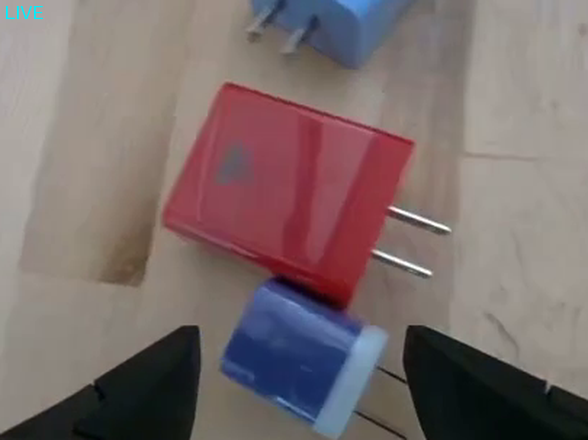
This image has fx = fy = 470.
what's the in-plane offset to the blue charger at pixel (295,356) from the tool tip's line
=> Left: 0.1 inches and down: 0.2 inches.
